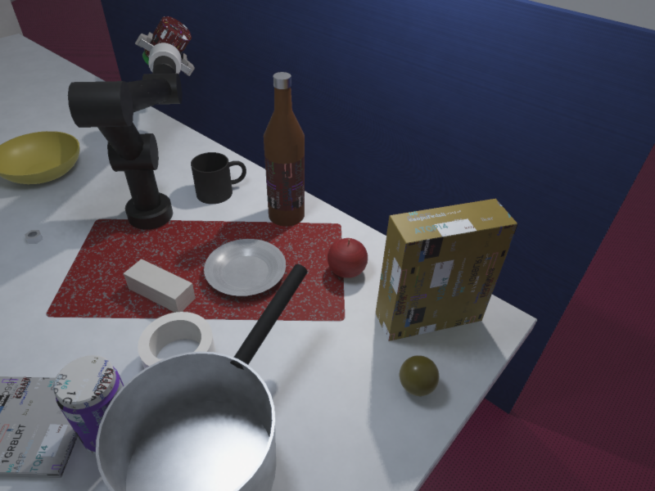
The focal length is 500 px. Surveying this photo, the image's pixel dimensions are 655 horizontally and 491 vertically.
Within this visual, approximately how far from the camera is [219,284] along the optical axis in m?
0.88

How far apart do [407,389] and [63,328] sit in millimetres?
558

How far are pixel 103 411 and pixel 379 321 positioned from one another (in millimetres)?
436

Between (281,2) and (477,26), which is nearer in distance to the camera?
(477,26)

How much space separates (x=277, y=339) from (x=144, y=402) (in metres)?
0.23

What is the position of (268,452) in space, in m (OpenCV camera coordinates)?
(-0.066, 0.234, 0.560)

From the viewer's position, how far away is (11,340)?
2.591 ft

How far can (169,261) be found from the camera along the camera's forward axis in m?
0.93

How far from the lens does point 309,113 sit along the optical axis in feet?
4.82

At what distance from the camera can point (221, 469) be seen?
646 millimetres

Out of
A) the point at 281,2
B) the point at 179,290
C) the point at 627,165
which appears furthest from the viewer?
the point at 281,2

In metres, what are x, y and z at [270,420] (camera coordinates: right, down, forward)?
(-0.072, 0.221, 0.631)

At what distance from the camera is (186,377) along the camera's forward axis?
673 millimetres

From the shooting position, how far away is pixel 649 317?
73.46 inches

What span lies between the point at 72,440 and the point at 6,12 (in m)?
1.65

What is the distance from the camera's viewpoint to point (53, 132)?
1.16 meters

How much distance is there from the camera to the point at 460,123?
3.778 ft

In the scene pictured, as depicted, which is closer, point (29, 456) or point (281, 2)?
point (29, 456)

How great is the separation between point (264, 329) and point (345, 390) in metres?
0.17

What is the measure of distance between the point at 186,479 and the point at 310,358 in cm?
24.5

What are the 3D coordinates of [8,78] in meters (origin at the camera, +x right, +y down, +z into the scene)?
(-0.950, -0.496, 1.483)

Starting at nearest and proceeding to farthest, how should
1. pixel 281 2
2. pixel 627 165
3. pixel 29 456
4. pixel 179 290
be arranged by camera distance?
pixel 29 456 < pixel 179 290 < pixel 627 165 < pixel 281 2

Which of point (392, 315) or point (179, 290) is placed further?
point (179, 290)
